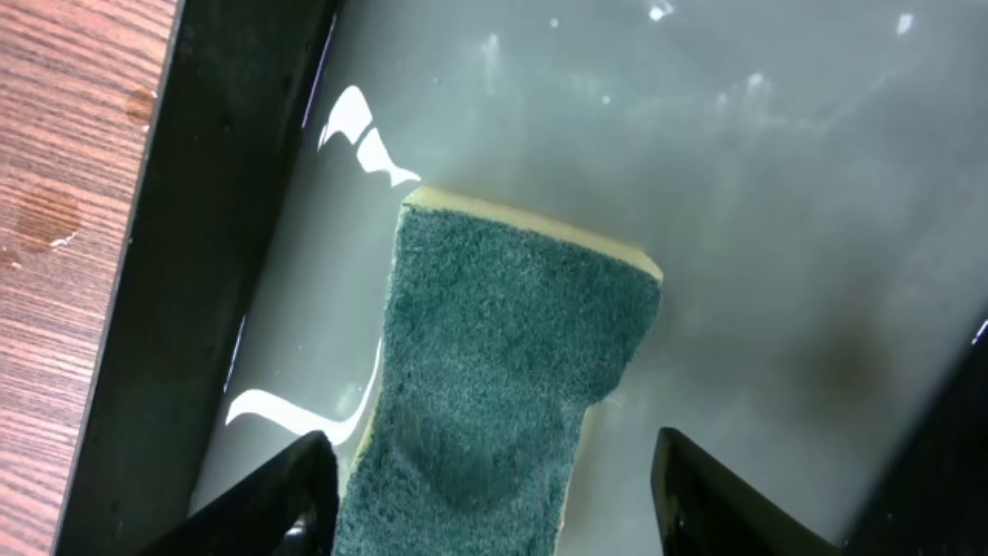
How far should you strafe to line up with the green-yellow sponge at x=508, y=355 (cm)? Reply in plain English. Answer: 0.4 centimetres right, roughly.
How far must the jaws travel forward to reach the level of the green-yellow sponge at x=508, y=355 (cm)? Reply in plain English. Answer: Close to 1.2 centimetres.
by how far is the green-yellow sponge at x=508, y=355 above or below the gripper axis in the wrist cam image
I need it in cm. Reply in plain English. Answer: Jog 1.5 centimetres up.
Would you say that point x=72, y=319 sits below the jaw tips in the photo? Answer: No.
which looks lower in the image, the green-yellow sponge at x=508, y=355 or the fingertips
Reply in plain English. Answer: In the image, the fingertips appear lower than the green-yellow sponge at x=508, y=355.
